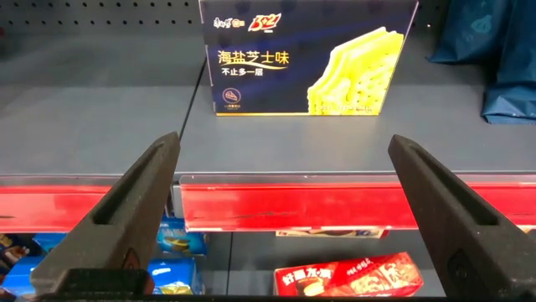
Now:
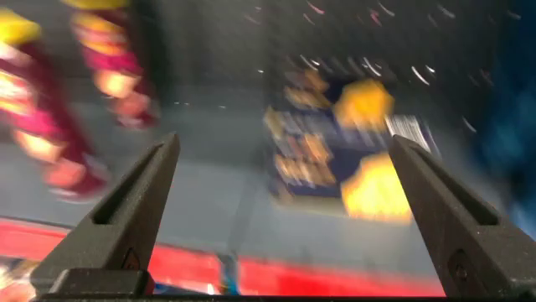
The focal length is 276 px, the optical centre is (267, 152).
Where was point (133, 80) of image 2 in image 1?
out of view
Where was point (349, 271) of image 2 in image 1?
[315, 177]
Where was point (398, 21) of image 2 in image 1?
out of view
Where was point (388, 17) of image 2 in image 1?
out of view
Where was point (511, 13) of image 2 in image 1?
out of view
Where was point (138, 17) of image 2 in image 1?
out of view
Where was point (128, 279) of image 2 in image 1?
on the gripper
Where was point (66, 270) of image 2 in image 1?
on the gripper
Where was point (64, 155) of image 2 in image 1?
out of view
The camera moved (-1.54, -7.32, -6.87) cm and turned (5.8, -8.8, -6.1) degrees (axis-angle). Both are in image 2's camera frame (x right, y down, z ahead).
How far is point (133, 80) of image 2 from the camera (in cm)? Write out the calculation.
Match in image 1: out of view, so can't triangulate
Depth by eye ≈ 43.5 cm
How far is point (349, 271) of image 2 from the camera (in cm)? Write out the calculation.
Match in image 1: (315, 177)
Lens distortion: small
Corrected for the turn = (315, 177) rotated by (-5.8, 8.8, 6.1) degrees = (357, 215)
Parallax in y = 215 − 271 = -56 px
Pixels from centre = 215 − 152 = 63 px
Depth = (focal length × move down − pixels from centre × move ahead) ÷ parallax = (276 × (-7.32) − 63 × (-6.87)) ÷ (-56) = (-2020.32 − (-432.81)) ÷ (-56) = -1587.51 ÷ (-56) = 28.3 cm
